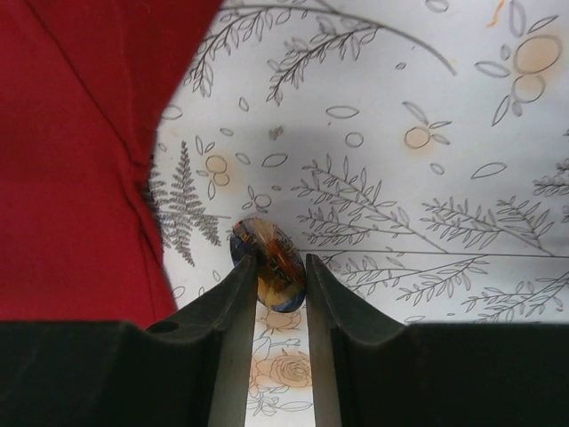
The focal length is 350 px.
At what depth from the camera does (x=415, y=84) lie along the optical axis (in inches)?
4.65

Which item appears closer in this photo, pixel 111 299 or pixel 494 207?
pixel 494 207

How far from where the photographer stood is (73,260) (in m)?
0.175

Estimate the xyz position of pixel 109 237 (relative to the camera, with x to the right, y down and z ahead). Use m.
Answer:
(-0.082, 0.010, 0.163)

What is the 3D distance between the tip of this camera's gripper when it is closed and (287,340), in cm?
5.7

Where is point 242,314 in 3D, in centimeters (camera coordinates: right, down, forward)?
(-1.2, 2.6, 9.5)

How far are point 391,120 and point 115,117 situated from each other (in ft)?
0.342

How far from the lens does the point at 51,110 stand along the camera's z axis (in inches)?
5.39

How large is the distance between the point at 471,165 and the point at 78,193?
0.533 ft

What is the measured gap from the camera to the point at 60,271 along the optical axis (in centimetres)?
18.0

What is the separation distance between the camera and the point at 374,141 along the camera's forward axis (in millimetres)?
129

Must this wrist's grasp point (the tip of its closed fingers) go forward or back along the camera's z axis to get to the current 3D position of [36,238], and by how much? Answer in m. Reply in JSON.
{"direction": "forward", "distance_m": 0.023}

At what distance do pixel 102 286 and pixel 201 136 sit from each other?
3.96 inches

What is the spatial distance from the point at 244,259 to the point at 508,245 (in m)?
0.106

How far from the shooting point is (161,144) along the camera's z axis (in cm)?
14.3

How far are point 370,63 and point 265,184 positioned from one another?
2.35 inches

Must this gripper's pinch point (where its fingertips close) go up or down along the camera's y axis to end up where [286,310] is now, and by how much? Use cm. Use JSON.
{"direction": "down", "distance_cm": 2.1}

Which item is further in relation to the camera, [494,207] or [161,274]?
[161,274]

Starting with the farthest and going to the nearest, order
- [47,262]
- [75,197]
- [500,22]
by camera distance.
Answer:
[47,262] > [75,197] > [500,22]

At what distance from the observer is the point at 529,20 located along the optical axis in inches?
4.13

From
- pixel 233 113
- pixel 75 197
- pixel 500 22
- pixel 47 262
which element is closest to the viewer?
pixel 500 22

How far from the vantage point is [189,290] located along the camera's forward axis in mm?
178

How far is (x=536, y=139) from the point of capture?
0.120m

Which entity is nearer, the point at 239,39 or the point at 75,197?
the point at 239,39

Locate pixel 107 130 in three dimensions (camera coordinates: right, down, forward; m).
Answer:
(-0.070, -0.034, 0.137)

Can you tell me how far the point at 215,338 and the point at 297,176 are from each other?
0.088m

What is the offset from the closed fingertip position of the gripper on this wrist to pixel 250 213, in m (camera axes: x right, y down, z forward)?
(-0.014, -0.021, 0.002)
